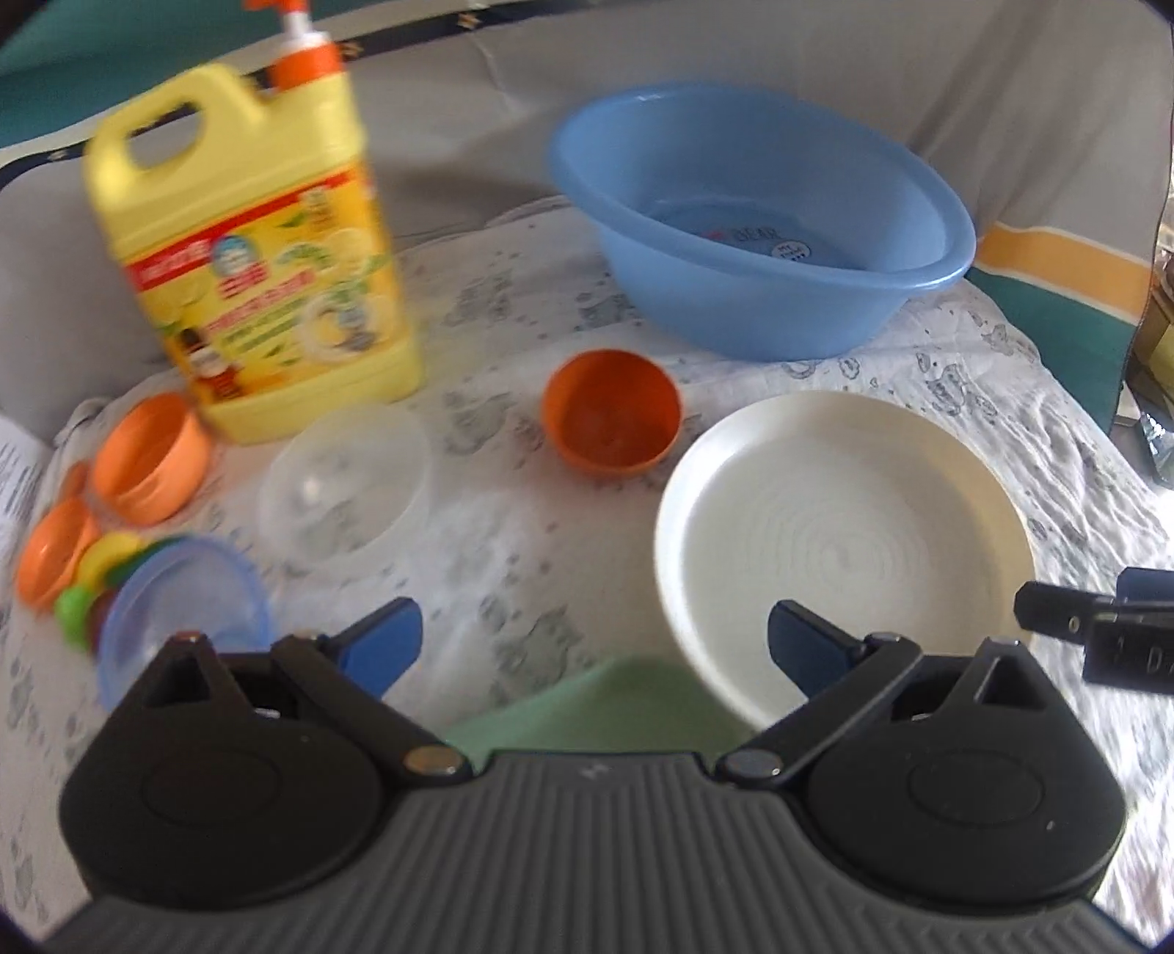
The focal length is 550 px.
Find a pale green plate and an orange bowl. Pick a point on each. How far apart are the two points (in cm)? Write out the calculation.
Pale green plate: at (595, 705), depth ≈ 19.9 cm
Orange bowl: at (610, 410), depth ≈ 27.6 cm
Difference in the image plane ≈ 12.2 cm
Depth difference = 27.6 - 19.9 = 7.7 cm
Distance = √(difference in the image plane² + depth difference²) = √(12.2² + 7.7²) = 14.4 cm
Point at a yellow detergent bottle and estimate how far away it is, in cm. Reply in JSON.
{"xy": [257, 241], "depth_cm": 21.1}
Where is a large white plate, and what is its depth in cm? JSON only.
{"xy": [844, 542], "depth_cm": 23.8}
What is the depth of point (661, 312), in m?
0.312
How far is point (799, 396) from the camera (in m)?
0.274
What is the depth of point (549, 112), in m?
0.355
